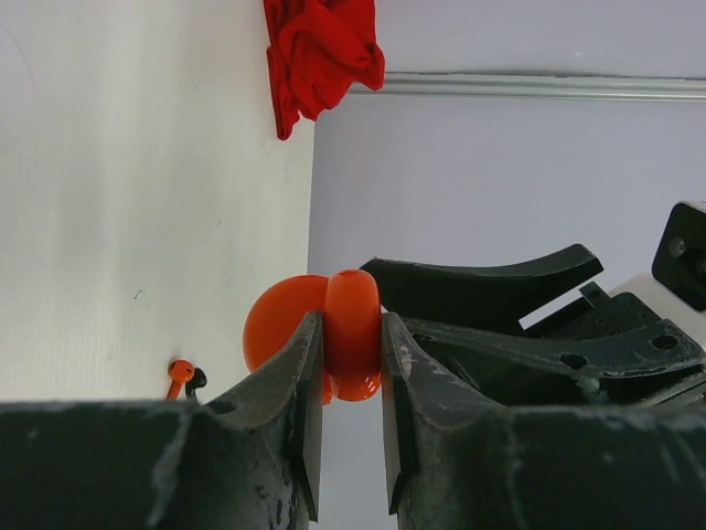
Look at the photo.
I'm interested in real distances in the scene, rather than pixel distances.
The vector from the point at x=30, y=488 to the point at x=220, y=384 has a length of 37cm.
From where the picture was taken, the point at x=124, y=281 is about 23cm away.
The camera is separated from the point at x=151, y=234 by 26cm.
